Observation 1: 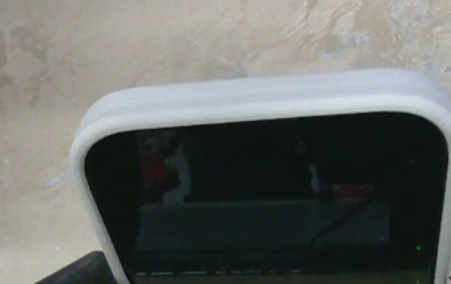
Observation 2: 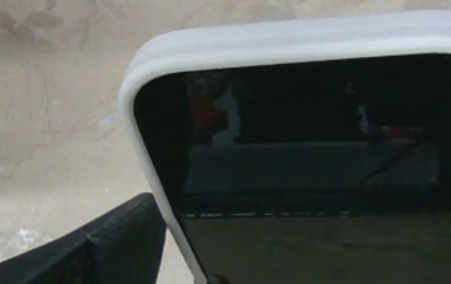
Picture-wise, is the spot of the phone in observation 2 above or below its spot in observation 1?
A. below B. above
B
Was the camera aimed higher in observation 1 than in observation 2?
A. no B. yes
B
